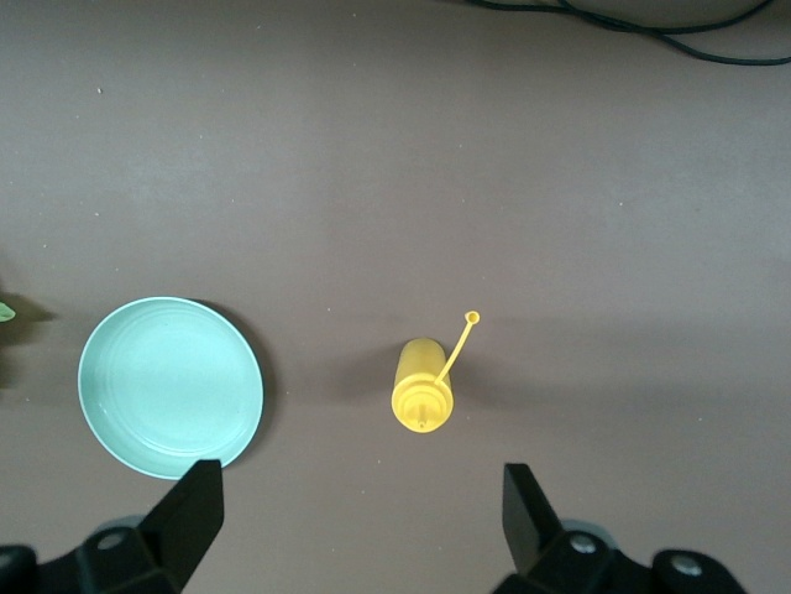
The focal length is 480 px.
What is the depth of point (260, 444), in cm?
52.9
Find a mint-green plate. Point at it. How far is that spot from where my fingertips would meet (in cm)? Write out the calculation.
Where the fingertips would meet: at (367, 473), depth: about 16.4 cm
Mint-green plate: at (171, 384), depth: about 51.9 cm
Ahead = object depth - fingertip depth = 51.9 - 16.4 = 35.5 cm
Right of the fingertips: about -23.7 cm
Down from the fingertips: about 3.3 cm
Distance = sqrt(ahead^2 + right^2 + down^2) = sqrt(35.5^2 + (-23.7)^2 + 3.3^2) = 42.8 cm
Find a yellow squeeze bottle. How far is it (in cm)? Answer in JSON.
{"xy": [422, 390], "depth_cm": 36.2}
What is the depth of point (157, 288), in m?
0.512
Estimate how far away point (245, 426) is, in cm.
51.1
